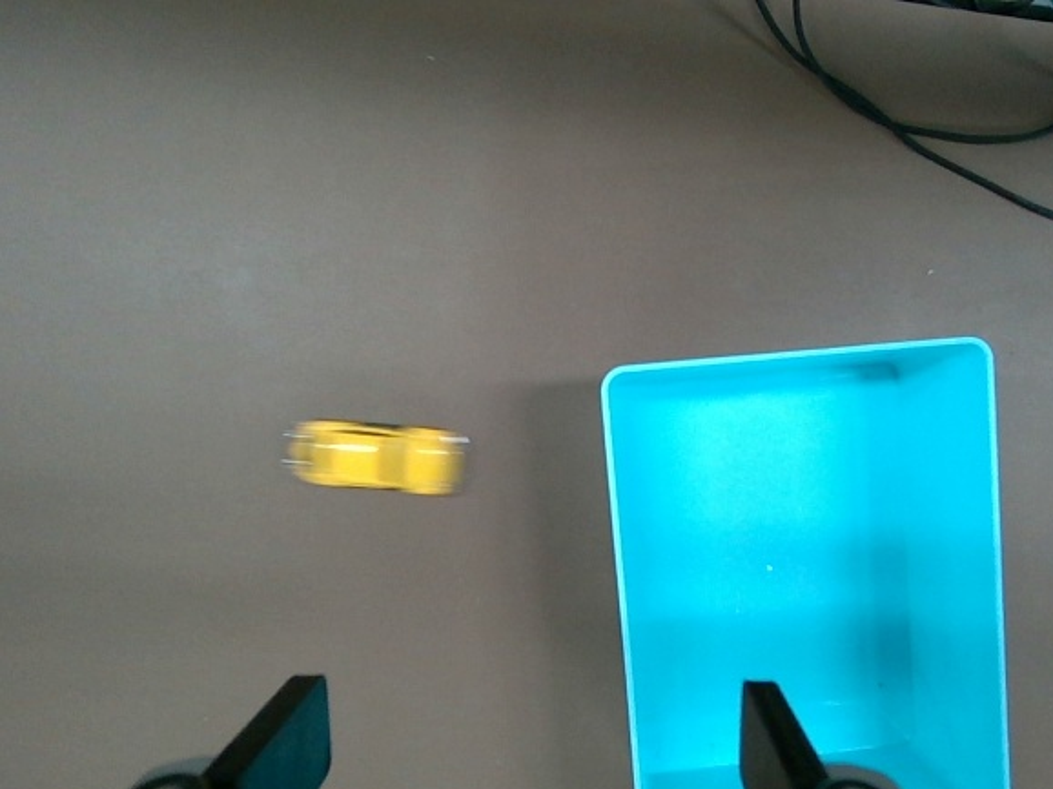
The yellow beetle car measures 4.7 cm across.
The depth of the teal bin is 52.6 cm.
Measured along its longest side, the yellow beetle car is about 12.5 cm.
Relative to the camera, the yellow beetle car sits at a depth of 49.5 cm.
